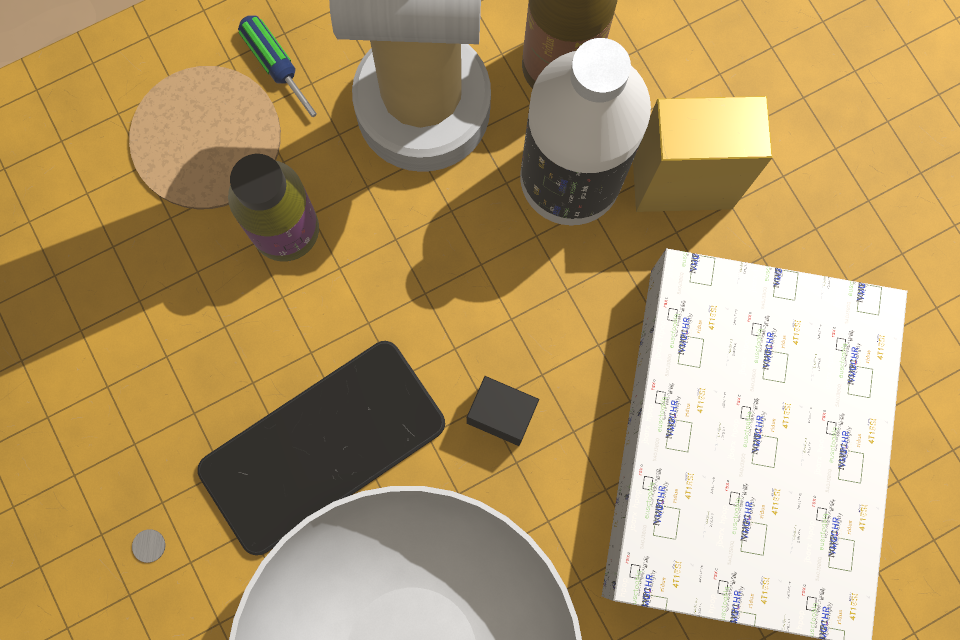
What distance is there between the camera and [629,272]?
0.719 metres

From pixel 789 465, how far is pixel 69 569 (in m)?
0.440

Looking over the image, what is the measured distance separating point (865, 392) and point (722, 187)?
151 mm

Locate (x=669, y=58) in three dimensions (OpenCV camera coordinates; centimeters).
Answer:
(12.9, -17.8, 75.0)

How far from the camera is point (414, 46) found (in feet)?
1.929

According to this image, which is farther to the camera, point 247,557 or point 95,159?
point 95,159

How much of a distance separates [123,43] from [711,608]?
52.8 cm

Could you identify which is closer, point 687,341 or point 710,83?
point 687,341

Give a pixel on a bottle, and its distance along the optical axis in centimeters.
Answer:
(272, 207), 63.6 centimeters

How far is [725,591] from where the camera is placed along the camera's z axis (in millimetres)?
622

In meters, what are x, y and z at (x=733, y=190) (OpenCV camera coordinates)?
(0.159, -0.081, 0.688)

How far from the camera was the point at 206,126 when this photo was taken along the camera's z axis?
732 millimetres

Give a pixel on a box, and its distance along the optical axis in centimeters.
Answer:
[701,153], 63.1 centimeters

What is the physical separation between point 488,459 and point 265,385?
0.150m

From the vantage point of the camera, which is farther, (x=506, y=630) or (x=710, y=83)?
(x=710, y=83)

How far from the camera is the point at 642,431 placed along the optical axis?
0.640 m

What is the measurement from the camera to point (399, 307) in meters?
0.713

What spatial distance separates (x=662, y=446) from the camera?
638mm

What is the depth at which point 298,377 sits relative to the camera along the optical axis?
0.703 meters
